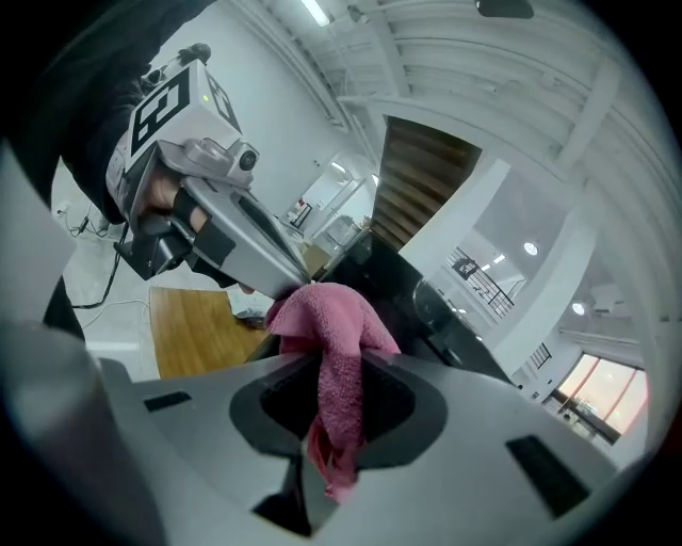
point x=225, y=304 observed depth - 0.54 meters.
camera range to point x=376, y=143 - 2.41 meters.
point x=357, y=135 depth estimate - 2.44 meters.
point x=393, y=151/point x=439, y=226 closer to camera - Point x=439, y=226.
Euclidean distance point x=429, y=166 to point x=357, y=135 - 1.55 meters.
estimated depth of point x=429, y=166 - 1.76 meters.
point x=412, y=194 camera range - 2.20 meters.
